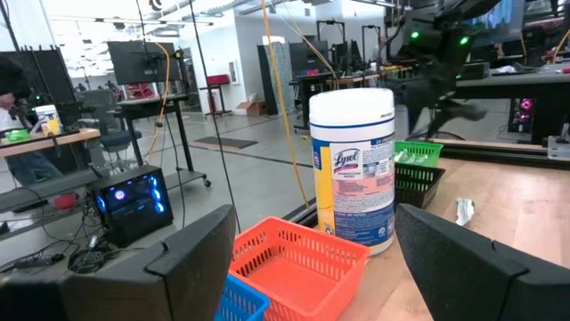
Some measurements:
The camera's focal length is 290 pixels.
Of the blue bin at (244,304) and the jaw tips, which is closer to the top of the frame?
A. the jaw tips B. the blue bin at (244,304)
A
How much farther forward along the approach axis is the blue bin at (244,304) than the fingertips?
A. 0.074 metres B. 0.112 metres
B
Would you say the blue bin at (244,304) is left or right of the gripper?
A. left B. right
A
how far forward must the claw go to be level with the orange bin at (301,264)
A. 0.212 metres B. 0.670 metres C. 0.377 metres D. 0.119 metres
A
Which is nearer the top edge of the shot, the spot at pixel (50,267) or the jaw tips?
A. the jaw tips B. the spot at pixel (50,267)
A
